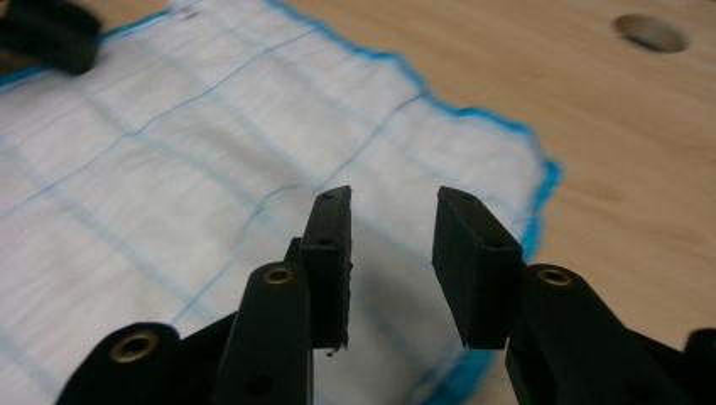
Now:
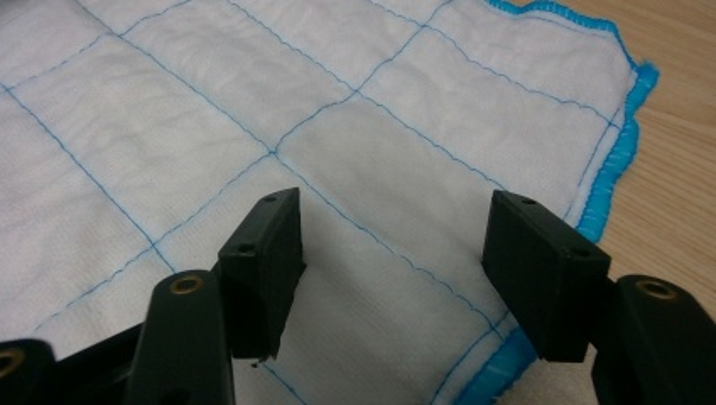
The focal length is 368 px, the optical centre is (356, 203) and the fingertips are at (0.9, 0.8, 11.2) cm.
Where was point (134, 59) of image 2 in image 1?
[148, 155]
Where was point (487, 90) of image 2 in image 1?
[426, 188]
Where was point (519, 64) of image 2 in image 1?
[452, 166]
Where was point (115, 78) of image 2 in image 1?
[134, 172]
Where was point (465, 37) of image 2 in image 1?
[412, 140]
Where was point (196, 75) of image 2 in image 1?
[197, 162]
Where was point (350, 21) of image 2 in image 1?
[320, 124]
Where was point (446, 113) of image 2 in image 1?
[394, 208]
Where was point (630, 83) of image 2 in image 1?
[537, 180]
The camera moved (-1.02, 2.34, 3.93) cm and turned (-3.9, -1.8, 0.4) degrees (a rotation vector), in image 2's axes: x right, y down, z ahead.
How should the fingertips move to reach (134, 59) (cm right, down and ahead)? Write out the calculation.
In image 1: (148, 155)
Lens distortion: small
Without the rotation = (148, 155) rotated by (3.9, 1.8, -0.4) degrees = (160, 132)
Disparity in y = 132 − 59 = 73 px
Pixels from centre = 132 − 203 = -71 px
Depth = (focal length × move down − pixels from centre × move ahead) ÷ disparity = (368 × 2.34 − (-71) × 3.93) ÷ 73 = (861.12 − (-279.03)) ÷ 73 = 1140.15 ÷ 73 = 15.6 cm
Right of the camera = (x − centre x) × depth ÷ focal length = (134 − 356) × 15.6 ÷ 368 = -9.4 cm
Down from the camera = (y − centre y) × depth ÷ focal length = (59 − 203) × 15.6 ÷ 368 = -6.1 cm
From the fingertips = (right, down, depth) − fingertips = (-9.4, -6.1, 15.6) − (0.9, 0.8, 11.2) = (-10.3, -6.9, 4.4) cm
Between the fingers? no
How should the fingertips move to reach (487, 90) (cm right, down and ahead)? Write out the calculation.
In image 1: (426, 188)
Lens distortion: small
Without the rotation = (426, 188) rotated by (3.9, 1.8, -0.4) degrees = (438, 162)
Disparity in y = 162 − 90 = 72 px
Pixels from centre = 162 − 203 = -41 px
Depth = (focal length × move down − pixels from centre × move ahead) ÷ disparity = (368 × 2.34 − (-41) × 3.93) ÷ 72 = (861.12 − (-161.13)) ÷ 72 = 1022.25 ÷ 72 = 14.2 cm
Right of the camera = (x − centre x) × depth ÷ focal length = (487 − 356) × 14.2 ÷ 368 = 5.1 cm
Down from the camera = (y − centre y) × depth ÷ focal length = (90 − 203) × 14.2 ÷ 368 = -4.4 cm
From the fingertips = (right, down, depth) − fingertips = (5.1, -4.4, 14.2) − (0.9, 0.8, 11.2) = (4.2, -5.2, 3.0) cm
Between the fingers? no
